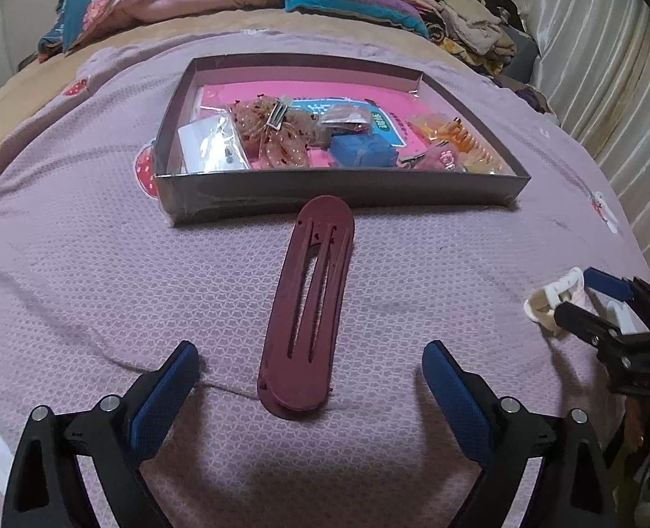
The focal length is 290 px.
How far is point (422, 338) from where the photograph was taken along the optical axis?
0.140 meters

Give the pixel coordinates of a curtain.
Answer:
(610, 89)

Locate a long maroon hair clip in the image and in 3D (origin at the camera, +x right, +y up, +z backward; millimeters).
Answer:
[309, 307], at (-7, -20, -130)

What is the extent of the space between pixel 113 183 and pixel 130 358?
13.5cm

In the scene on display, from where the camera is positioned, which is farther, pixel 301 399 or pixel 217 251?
pixel 217 251

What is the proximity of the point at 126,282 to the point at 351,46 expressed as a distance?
559mm

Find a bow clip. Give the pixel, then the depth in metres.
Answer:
[275,124], 0.183 metres

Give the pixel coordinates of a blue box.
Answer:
(360, 152)

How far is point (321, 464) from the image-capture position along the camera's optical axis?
0.100 metres

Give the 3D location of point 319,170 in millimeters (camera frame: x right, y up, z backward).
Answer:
(-3, 51, -150)

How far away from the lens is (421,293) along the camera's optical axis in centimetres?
15.5

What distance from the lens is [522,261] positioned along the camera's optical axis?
0.190 metres

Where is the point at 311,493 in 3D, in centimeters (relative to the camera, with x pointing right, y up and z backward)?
(-0.4, -9.7, -9.1)

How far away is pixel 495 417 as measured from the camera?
0.205 ft

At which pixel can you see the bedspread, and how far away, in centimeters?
[78, 274], 11.9 centimeters

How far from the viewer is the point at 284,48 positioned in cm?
36.8

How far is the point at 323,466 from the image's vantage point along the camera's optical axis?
9.9 centimetres

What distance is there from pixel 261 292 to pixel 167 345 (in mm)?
54

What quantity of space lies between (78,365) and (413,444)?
0.547ft

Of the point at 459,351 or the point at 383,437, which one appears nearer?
the point at 383,437

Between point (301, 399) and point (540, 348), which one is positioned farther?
point (540, 348)

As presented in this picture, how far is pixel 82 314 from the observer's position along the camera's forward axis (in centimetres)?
10.8

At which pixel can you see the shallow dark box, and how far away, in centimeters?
(346, 191), 17.0 centimeters
